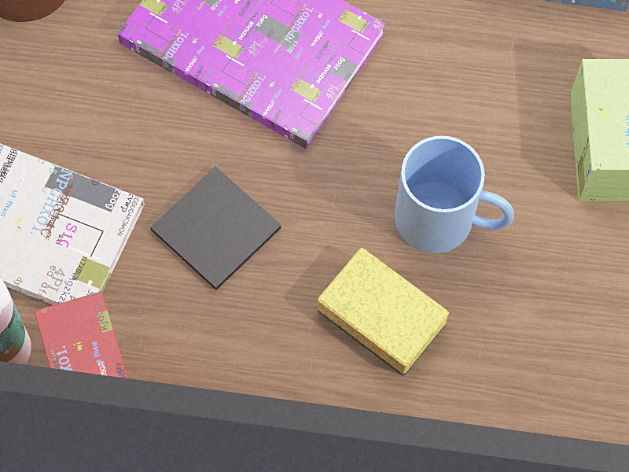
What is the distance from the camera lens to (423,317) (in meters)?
1.589

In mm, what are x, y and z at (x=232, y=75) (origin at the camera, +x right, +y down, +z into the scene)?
(-84, -163, 1695)

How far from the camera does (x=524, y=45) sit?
5.701 feet

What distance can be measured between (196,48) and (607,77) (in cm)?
41.5

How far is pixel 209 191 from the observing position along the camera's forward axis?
5.452 feet

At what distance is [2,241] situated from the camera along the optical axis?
162.9cm

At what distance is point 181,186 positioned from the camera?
1.673m

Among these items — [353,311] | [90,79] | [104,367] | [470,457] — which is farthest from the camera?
[90,79]

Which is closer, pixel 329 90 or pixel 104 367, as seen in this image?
pixel 104 367

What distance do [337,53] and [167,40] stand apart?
17.5 centimetres

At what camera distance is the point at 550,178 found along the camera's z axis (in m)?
1.682

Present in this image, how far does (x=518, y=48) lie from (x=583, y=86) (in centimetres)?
11.7

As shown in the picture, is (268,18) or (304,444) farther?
(268,18)

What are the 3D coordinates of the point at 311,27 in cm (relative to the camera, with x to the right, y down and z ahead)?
(-0.3, -21.4, 171.7)

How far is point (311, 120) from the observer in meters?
1.678

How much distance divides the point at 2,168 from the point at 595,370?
0.615m

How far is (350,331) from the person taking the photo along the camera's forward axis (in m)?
1.603
